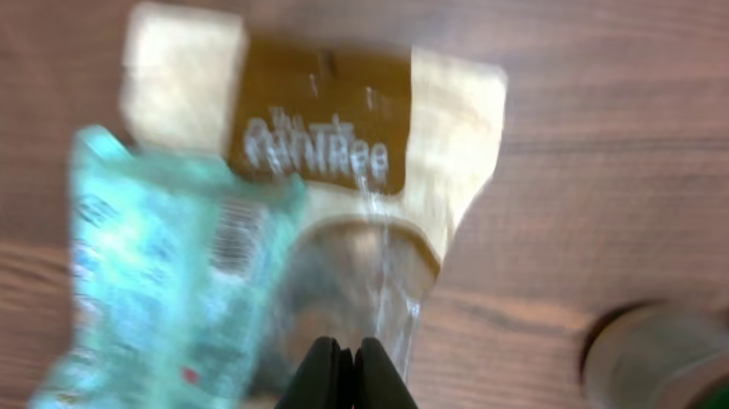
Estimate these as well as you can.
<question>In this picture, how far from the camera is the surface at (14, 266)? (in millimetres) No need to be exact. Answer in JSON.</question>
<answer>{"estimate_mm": 198}</answer>
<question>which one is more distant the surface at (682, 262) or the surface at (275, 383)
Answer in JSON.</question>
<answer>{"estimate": "surface at (682, 262)"}</answer>
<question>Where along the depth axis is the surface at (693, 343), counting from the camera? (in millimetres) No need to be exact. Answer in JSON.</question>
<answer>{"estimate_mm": 173}</answer>
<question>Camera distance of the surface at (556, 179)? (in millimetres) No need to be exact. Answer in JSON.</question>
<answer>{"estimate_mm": 204}</answer>
